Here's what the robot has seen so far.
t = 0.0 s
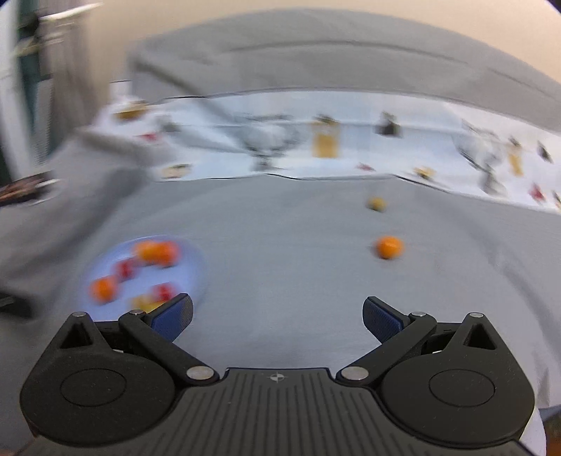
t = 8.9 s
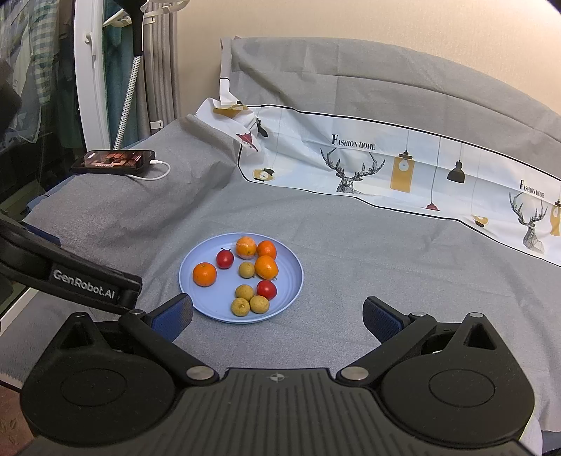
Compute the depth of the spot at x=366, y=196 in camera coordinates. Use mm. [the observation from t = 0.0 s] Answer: About 510 millimeters.
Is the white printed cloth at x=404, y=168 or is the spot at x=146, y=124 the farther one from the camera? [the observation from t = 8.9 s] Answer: The spot at x=146, y=124.
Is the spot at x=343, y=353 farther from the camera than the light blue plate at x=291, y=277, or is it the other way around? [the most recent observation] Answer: The light blue plate at x=291, y=277.
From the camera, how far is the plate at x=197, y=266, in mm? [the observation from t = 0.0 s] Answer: About 355 millimeters.
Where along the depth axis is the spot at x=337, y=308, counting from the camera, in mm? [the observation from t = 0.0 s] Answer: About 318 millimeters.
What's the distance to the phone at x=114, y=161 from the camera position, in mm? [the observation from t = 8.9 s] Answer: About 385 millimeters.
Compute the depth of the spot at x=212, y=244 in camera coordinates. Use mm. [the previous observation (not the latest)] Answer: About 426 millimeters.
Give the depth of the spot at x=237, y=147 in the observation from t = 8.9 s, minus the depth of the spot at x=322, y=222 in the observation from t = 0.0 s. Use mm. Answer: 143 millimeters.
